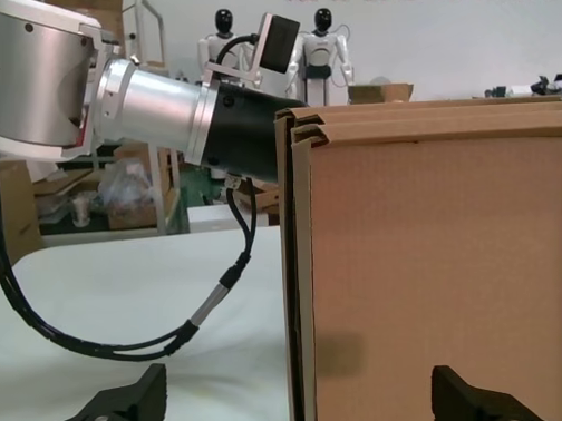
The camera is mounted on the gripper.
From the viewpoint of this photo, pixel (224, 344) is 46 cm away.
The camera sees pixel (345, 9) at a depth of 402 cm.
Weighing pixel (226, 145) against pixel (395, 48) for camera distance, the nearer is pixel (226, 145).
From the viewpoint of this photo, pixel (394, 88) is 258 cm away.
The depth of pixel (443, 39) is 424 cm.
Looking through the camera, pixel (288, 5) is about 392 cm away.
